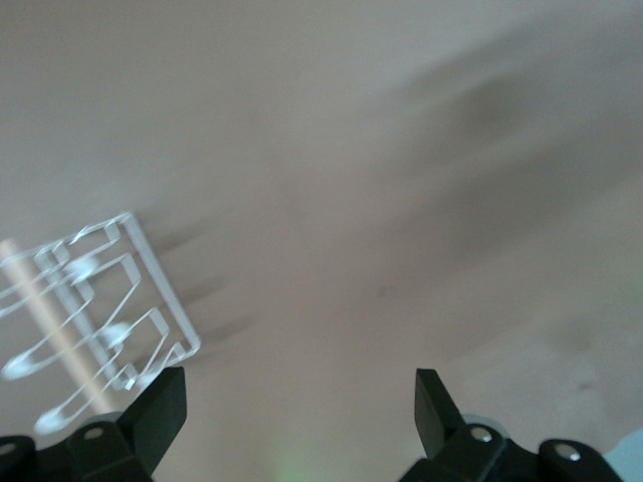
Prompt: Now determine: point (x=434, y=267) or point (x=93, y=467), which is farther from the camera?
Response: The farther one is point (x=434, y=267).

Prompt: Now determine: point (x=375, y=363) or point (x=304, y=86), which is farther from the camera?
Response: The farther one is point (x=375, y=363).

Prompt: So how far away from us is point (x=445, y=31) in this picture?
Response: About 57.9 centimetres from the camera.

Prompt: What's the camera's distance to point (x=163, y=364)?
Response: Close to 59.4 centimetres.

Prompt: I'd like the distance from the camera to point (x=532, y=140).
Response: I'd estimate 63.1 centimetres.

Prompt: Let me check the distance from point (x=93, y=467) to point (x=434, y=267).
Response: approx 60.5 centimetres

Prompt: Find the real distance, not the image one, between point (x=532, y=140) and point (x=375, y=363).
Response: Close to 45.0 centimetres.

